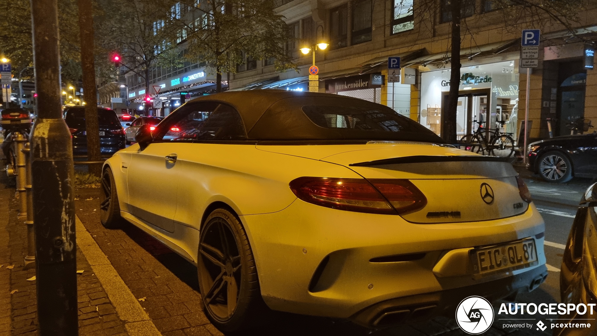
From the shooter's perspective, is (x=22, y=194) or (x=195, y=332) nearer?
(x=195, y=332)

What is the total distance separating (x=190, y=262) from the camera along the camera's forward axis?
390cm

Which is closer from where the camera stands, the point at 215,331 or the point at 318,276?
the point at 318,276

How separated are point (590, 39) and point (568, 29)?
633mm

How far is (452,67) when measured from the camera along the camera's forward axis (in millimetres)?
12750

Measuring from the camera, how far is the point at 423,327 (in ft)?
9.65

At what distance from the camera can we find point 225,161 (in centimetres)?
296

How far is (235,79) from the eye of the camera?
33.2m

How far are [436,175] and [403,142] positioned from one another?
68 centimetres

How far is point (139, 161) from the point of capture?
171 inches

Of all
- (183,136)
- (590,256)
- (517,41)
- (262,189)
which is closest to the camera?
(590,256)

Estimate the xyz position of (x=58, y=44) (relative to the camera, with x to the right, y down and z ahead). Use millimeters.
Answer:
(-1316, -678, 2512)

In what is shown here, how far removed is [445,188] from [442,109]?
17967mm

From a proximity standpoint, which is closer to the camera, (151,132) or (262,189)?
(262,189)

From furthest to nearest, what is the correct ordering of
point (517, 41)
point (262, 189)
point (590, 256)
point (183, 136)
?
point (517, 41) → point (183, 136) → point (262, 189) → point (590, 256)

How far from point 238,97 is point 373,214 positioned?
5.61 ft

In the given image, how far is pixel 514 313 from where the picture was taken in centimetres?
315

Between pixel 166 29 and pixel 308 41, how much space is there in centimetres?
725

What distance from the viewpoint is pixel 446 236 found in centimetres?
224

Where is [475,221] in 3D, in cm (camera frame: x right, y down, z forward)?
(93, 28, 240)

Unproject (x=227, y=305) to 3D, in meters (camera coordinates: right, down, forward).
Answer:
(-0.44, 0.86, 2.86)

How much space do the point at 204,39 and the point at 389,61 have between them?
901cm

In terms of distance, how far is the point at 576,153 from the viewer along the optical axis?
9.45 metres
